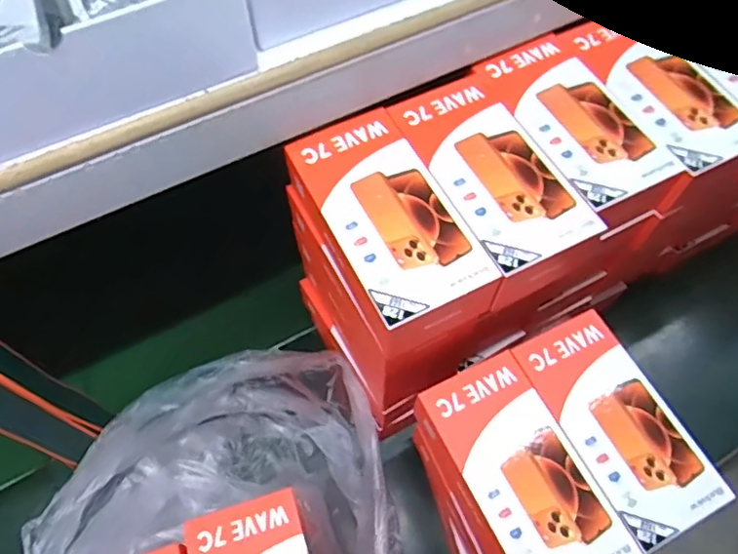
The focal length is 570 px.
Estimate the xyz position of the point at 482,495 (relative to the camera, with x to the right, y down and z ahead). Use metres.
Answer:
(0.087, 0.169, 0.440)

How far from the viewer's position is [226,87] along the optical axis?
0.384 meters

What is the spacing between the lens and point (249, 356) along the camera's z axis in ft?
1.931

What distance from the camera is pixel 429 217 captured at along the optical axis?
42.3 cm

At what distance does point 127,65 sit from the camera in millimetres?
340

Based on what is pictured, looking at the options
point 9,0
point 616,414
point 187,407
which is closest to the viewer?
point 9,0

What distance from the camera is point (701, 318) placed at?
31.56 inches

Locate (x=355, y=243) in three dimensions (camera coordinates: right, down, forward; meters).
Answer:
(-0.010, -0.025, 0.414)

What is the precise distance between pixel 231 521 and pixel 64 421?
188 millimetres

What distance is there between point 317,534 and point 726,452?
0.514m

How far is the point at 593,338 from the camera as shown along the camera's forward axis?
50.7 centimetres

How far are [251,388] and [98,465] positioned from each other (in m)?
0.160

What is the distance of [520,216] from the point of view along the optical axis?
42.7 cm

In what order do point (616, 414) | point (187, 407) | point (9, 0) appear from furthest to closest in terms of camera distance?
point (187, 407) > point (616, 414) > point (9, 0)

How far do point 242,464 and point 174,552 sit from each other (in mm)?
189

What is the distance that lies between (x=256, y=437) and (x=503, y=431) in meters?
0.319

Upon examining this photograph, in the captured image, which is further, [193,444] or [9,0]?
[193,444]

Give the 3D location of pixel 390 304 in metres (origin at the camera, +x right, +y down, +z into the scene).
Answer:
(0.015, 0.019, 0.390)

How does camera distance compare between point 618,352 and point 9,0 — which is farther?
point 618,352

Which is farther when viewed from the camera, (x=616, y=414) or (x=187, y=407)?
(x=187, y=407)

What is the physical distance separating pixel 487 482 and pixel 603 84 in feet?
1.157

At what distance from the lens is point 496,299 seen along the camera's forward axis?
43.6 centimetres

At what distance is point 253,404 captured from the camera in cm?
61.3
